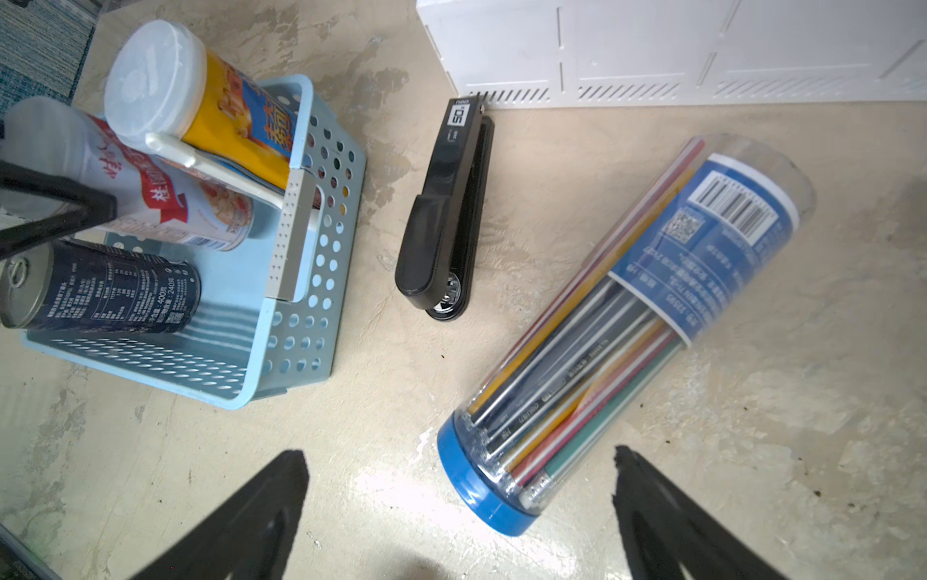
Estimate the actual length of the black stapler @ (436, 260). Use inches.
I'd guess 5.8 inches.
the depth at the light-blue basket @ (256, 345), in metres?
Estimated at 0.199 metres.
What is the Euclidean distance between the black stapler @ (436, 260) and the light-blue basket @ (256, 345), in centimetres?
Roughly 12.1 centimetres.
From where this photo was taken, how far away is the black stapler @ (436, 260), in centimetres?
Estimated at 19.6 centimetres.
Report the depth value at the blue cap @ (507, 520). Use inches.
The depth is 6.2 inches.
